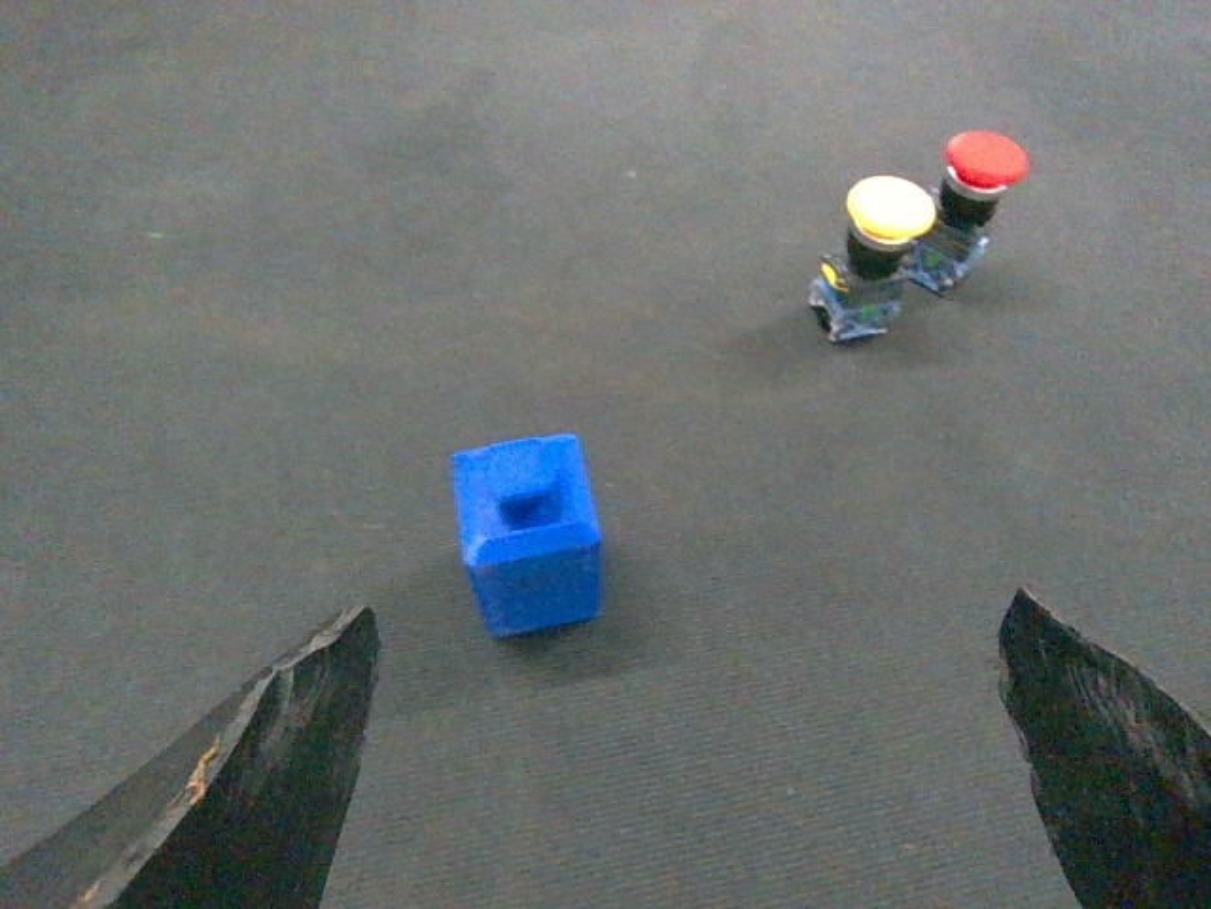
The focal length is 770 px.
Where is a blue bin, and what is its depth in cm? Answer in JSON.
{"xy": [523, 497], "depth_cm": 24.0}
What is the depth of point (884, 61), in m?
0.577
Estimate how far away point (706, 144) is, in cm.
50.3
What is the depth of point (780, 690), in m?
0.292
